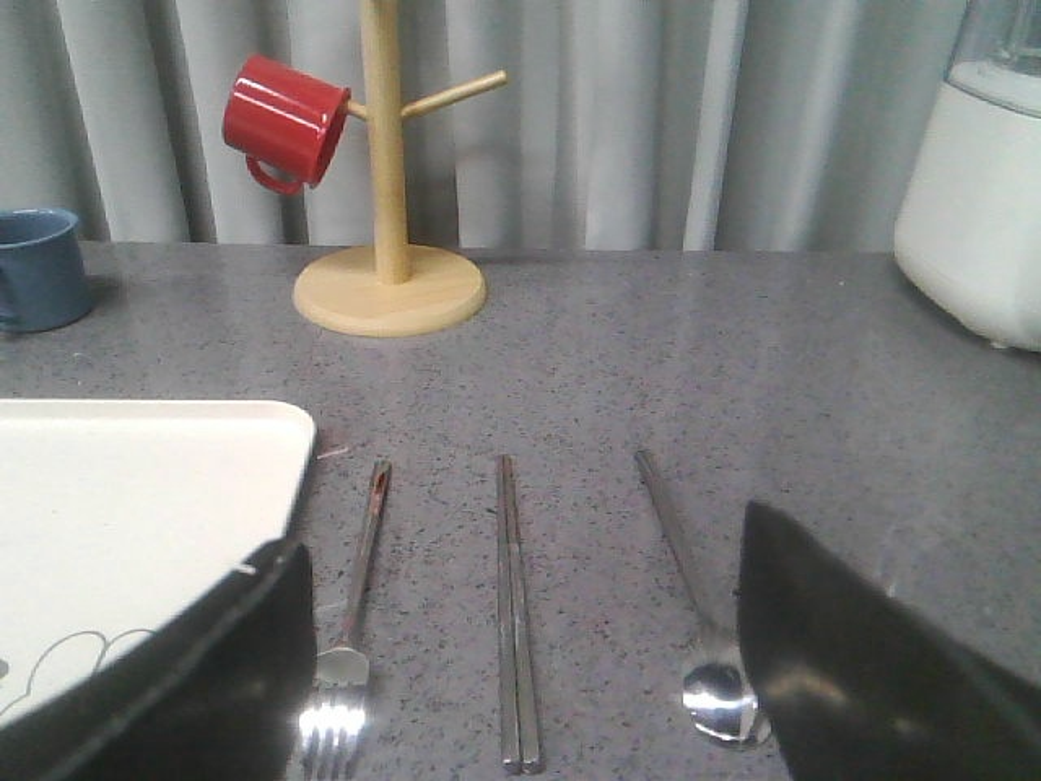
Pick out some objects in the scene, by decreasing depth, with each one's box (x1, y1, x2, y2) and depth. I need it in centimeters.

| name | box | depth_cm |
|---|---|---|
| gray curtain | [0, 0, 965, 251] | 66.0 |
| wooden mug tree | [293, 0, 507, 337] | 61.2 |
| blue mug | [0, 208, 93, 332] | 55.0 |
| red mug | [223, 55, 351, 195] | 53.9 |
| white tray | [0, 400, 316, 724] | 40.0 |
| silver spoon | [636, 449, 771, 748] | 32.4 |
| metal chopstick | [498, 456, 543, 774] | 30.8 |
| silver fork | [298, 460, 390, 781] | 30.7 |

